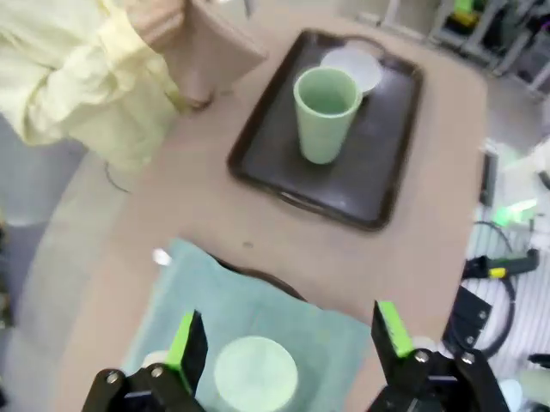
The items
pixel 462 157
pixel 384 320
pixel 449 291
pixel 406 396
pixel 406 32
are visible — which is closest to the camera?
pixel 406 396

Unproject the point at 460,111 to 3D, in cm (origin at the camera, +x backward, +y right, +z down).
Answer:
(-56.4, 39.9, -21.5)

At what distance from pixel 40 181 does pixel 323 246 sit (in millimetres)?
1935

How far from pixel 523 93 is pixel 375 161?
2130mm

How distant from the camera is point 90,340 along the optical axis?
1.520 ft

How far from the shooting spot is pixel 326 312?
43.5cm

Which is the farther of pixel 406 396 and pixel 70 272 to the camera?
pixel 70 272

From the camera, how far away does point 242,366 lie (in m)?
0.395

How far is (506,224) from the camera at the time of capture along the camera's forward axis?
61.9cm

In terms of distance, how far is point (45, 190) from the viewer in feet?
5.180

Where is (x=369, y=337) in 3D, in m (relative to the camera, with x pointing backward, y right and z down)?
(-0.446, 0.149, 0.198)

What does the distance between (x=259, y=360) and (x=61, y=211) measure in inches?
65.86

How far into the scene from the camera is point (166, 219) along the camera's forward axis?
1.711ft

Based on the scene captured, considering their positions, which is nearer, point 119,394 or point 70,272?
point 119,394

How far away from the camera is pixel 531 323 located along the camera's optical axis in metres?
0.541

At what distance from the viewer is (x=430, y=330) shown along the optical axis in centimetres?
44.0

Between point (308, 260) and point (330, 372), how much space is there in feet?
0.588

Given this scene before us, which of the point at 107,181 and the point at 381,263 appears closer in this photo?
the point at 381,263

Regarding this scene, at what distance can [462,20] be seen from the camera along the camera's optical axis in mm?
1585

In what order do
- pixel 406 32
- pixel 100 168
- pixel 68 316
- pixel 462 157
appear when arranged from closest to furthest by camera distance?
pixel 462 157 < pixel 68 316 < pixel 100 168 < pixel 406 32

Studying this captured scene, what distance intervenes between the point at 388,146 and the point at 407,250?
19.2cm

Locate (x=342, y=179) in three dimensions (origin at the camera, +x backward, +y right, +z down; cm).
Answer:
(-52.2, 11.7, -5.3)

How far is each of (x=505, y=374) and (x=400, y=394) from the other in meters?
0.747
